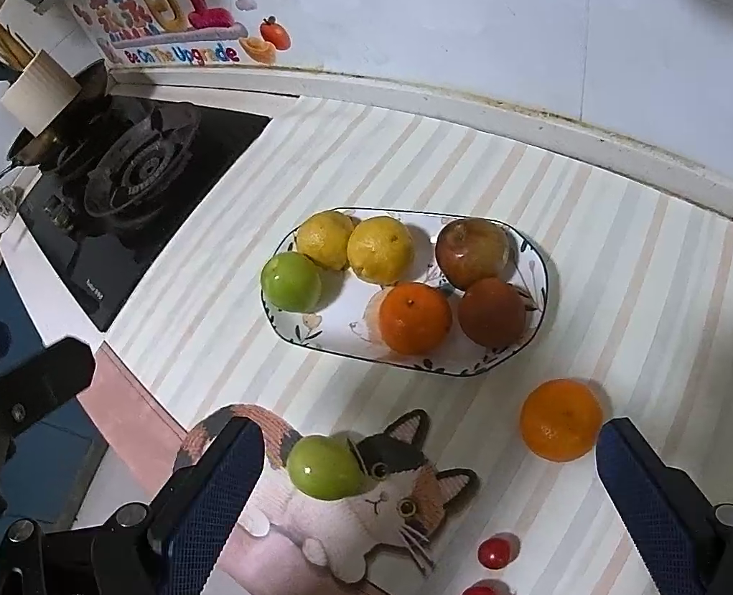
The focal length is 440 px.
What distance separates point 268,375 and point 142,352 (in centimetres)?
19.6

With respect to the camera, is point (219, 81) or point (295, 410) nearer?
point (295, 410)

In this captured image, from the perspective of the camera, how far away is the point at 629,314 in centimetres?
35.0

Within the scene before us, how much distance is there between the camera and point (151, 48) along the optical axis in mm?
795

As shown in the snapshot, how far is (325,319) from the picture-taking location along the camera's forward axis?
0.432m

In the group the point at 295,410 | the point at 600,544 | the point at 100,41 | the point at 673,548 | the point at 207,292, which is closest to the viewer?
the point at 673,548

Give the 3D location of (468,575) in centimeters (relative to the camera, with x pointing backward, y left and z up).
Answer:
(-29.3, -7.3, -22.0)

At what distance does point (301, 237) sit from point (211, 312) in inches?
6.03

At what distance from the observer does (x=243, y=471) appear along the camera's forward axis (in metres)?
0.103

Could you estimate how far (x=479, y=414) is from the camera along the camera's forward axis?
35.3cm

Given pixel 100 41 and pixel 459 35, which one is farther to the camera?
pixel 100 41

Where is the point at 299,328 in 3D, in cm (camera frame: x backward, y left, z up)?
(-42.8, 6.5, -3.0)

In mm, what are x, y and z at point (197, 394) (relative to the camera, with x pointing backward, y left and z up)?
(-447, 184, -102)

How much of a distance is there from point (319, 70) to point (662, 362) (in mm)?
580

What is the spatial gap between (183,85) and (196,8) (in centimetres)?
25.8

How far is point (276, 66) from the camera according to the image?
639 mm

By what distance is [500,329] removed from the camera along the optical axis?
33.1 cm

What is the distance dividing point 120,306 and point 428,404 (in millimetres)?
443

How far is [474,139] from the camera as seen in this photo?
0.500 meters

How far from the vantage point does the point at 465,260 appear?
35.7 centimetres

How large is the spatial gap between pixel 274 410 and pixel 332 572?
0.527 ft

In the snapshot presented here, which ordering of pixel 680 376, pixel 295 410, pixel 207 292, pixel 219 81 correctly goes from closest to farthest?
1. pixel 680 376
2. pixel 295 410
3. pixel 207 292
4. pixel 219 81

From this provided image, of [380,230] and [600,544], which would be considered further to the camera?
[380,230]
